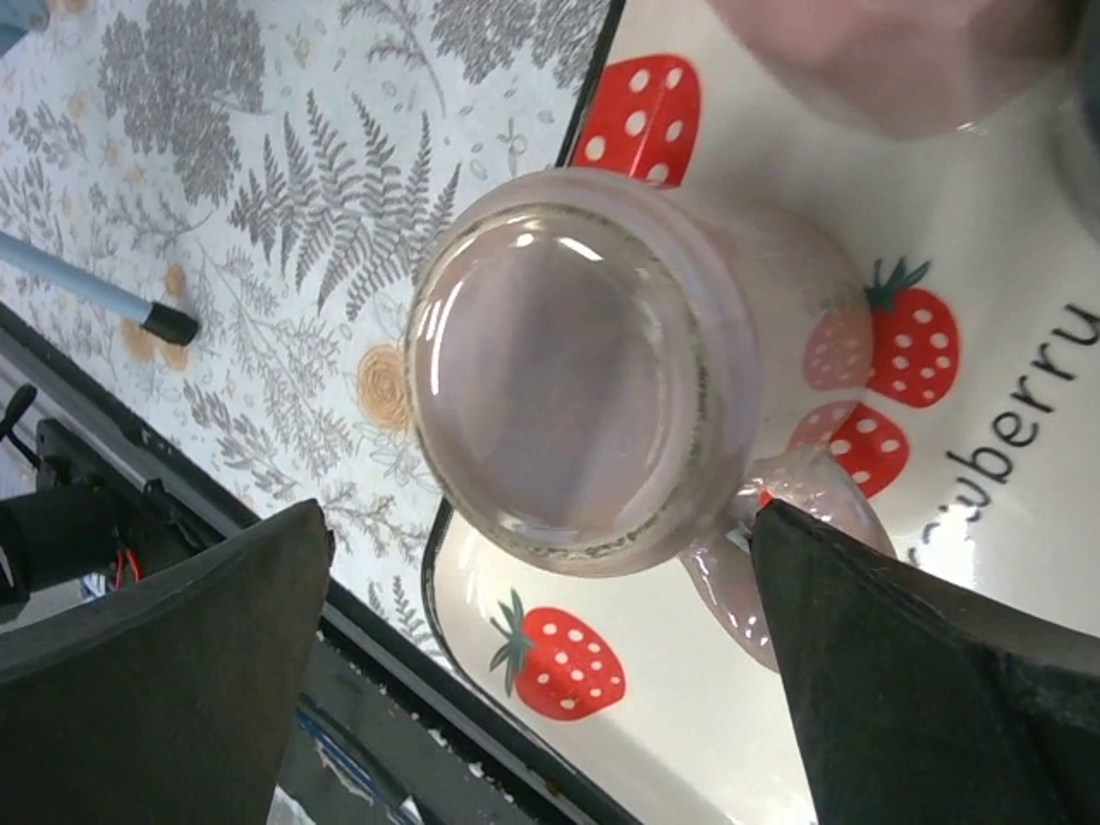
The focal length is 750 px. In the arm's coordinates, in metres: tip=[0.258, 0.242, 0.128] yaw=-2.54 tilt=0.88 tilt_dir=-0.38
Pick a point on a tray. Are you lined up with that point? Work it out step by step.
Tray: at (1059, 480)
Spot straight below the gripper: (546, 509)
Error right in the image ≈ 0.086 m
Error up in the image ≈ -0.008 m, after correcting for the viewing angle (in raw pixels, the point is above the landing spot)
Image right, in the arm's axes = (cos(yaw), sin(yaw)) = (cos(-2.54), sin(-2.54)) = (-0.824, -0.566)
Image up, in the arm's axes = (-sin(yaw), cos(yaw)) = (0.566, -0.824)
Move = error right × image right + error up × image up = 0.086 × (-0.824, -0.566) + (-0.008) × (0.566, -0.824) = (-0.075, -0.042) m
Target = tip + move = (0.258, 0.242) + (-0.075, -0.042) = (0.183, 0.200) m
Length of the move = √((-0.075)² + (-0.042)²) = 0.086 m
Lined up (within 0.02 m)? 0.086 ≥ 0.02, so no
